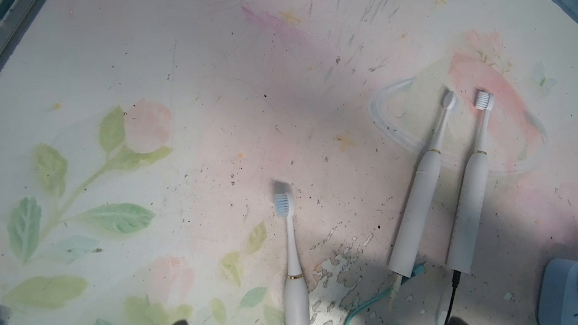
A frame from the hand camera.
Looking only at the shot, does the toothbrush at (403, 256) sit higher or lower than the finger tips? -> higher
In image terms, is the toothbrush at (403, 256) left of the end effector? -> no
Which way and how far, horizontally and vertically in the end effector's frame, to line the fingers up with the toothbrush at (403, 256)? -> right: 9.6 cm, down: 11.5 cm
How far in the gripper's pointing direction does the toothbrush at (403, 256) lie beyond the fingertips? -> about 15.5 cm
